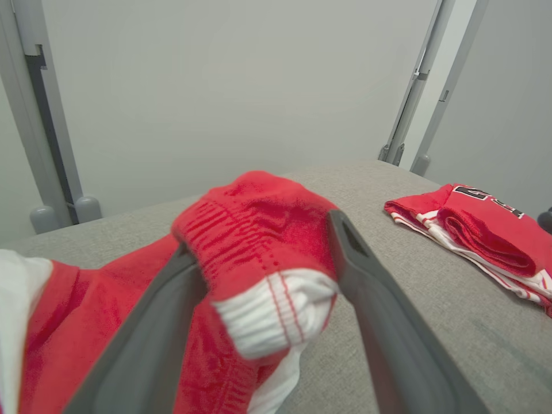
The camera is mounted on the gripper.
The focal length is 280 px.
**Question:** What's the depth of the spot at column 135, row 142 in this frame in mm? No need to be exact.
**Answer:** Around 532 mm

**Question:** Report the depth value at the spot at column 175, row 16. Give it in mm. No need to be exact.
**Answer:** Around 459 mm

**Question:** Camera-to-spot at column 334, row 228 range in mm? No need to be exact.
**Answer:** Around 93 mm

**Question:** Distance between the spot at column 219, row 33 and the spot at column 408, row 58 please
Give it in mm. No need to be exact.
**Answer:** Around 646 mm

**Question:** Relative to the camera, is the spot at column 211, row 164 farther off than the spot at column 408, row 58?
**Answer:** No

